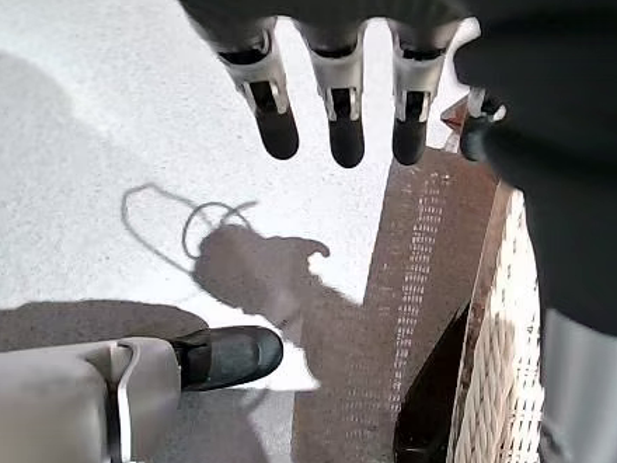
camera depth of the surface at (553, 445)	76 mm
the surface at (354, 275) or the surface at (525, 329) farther away	The surface at (354, 275)
nearer to lens (the surface at (174, 101) / the surface at (591, 414))	The surface at (591, 414)
the surface at (376, 396) camera distance	528 mm
the surface at (103, 284) depth	527 mm
